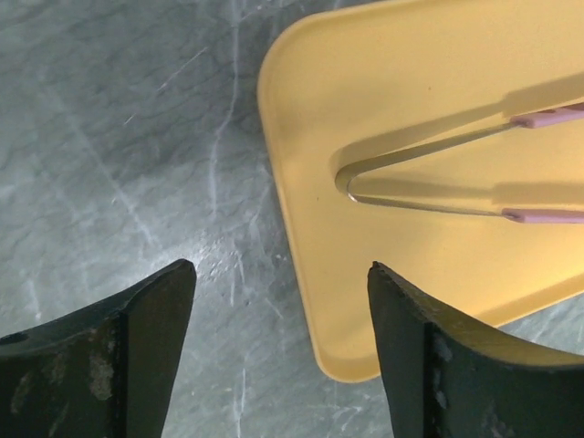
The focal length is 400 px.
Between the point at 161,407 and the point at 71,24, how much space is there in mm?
152

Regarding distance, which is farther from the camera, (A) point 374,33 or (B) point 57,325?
(A) point 374,33

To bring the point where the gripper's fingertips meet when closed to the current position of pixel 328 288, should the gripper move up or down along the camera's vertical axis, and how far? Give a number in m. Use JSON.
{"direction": "down", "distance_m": 0.024}

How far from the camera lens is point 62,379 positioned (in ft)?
0.22

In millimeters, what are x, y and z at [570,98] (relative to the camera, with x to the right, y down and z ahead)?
(174, -75, 241)

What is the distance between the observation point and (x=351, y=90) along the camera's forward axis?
20.1 cm

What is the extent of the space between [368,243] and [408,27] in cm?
11.9

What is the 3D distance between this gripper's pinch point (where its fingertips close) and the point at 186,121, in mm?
87

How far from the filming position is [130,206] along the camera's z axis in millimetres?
193

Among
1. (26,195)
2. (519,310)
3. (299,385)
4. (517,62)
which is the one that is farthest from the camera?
(519,310)

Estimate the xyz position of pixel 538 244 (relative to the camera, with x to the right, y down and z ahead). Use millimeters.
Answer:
(178, 18, 279)

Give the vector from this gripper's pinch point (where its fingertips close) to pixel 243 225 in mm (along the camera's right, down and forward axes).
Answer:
(-22, -15, 64)

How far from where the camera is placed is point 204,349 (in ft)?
0.77

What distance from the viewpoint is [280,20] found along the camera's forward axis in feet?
0.60

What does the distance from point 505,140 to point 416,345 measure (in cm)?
19.6

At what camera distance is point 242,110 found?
0.19 metres

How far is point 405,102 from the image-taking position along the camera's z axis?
21.2 centimetres

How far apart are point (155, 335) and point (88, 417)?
3.5cm

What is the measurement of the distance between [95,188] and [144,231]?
0.03 m

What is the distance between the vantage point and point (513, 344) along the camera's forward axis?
0.244ft

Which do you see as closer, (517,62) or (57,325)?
(57,325)

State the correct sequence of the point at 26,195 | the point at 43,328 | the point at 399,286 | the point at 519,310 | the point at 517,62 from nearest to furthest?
1. the point at 43,328
2. the point at 399,286
3. the point at 26,195
4. the point at 517,62
5. the point at 519,310

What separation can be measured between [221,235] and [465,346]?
0.520 feet

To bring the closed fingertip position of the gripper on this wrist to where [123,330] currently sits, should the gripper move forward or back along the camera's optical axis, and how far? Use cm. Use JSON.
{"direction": "back", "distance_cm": 6.0}

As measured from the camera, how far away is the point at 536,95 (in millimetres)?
234

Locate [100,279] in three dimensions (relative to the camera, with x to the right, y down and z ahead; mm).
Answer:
(-98, 31, 202)
